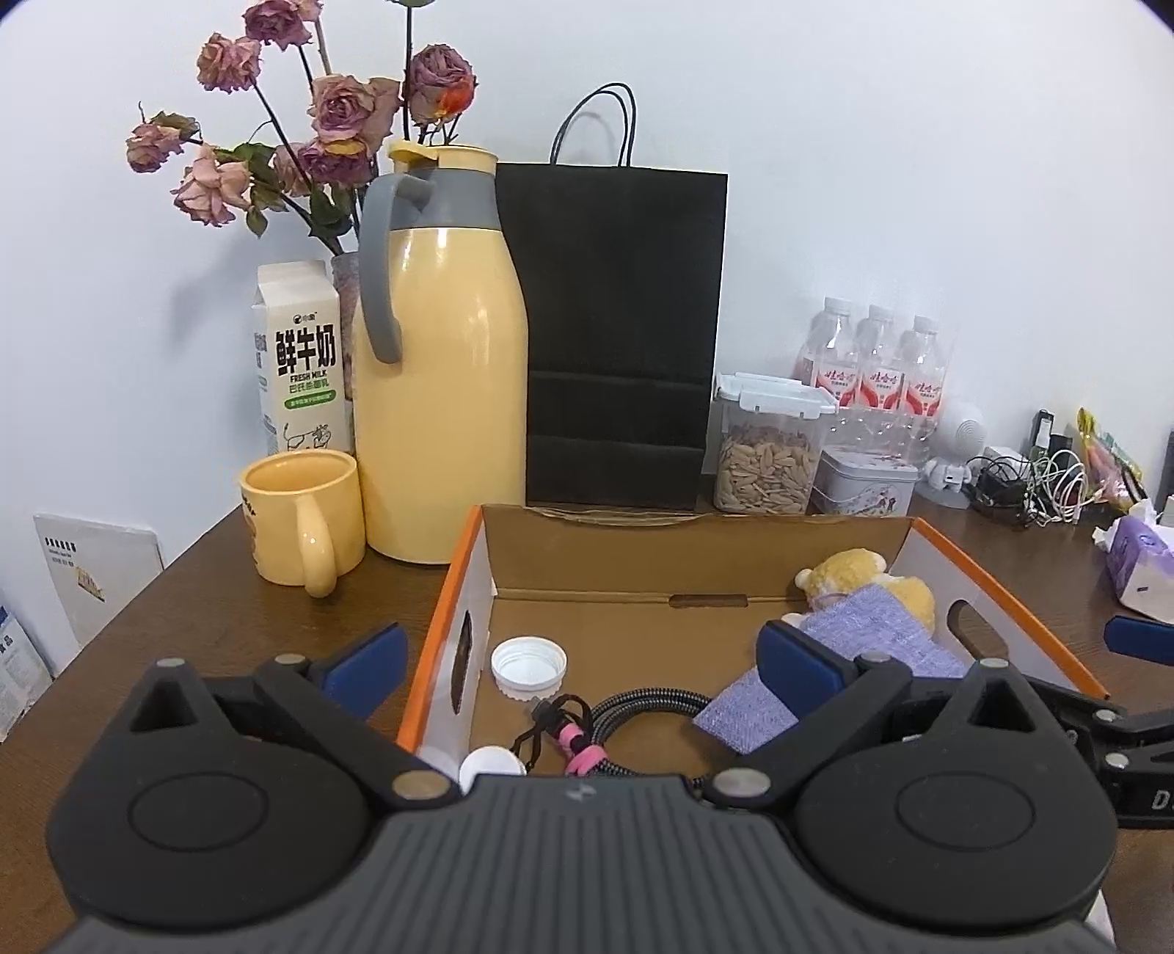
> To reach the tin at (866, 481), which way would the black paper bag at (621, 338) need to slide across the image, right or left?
right
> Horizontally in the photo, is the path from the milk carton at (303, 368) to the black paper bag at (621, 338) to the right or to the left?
right
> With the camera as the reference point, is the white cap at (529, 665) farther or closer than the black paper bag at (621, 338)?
closer
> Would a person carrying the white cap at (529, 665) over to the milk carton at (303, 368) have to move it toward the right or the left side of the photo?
left
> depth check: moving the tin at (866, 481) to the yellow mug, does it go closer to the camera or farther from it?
closer
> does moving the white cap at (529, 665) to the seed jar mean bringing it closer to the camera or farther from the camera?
farther
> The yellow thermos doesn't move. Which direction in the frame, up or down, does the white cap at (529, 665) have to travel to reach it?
up
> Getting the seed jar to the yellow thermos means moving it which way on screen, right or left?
left
